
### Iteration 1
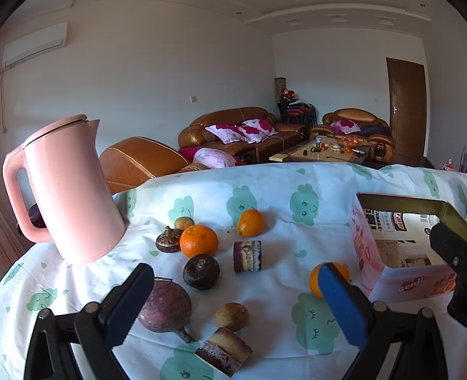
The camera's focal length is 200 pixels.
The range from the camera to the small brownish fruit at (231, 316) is 5 inches.

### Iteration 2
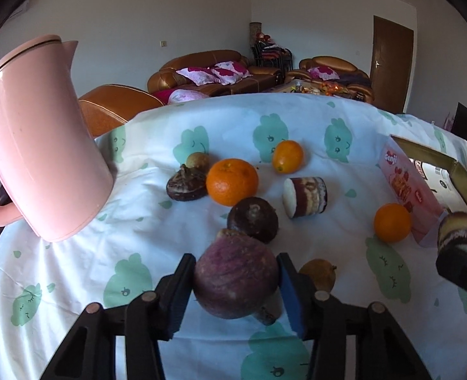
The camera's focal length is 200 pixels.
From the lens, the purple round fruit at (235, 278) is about 3 inches away.

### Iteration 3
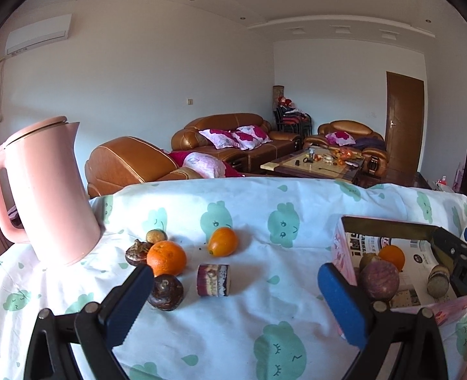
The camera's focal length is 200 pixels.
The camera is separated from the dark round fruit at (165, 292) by 6 inches.

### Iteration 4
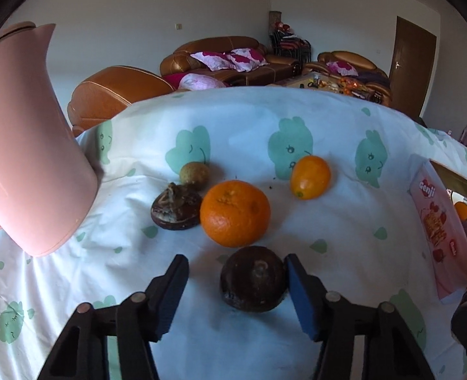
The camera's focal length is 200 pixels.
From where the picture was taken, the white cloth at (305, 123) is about 7 inches away.
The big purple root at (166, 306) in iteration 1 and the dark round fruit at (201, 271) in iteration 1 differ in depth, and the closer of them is the big purple root.
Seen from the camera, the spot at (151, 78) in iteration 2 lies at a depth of 80 inches.
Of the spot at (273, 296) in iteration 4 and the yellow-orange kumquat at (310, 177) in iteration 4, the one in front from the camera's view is the spot at (273, 296) in iteration 4.
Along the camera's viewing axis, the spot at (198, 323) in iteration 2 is 4 inches out.
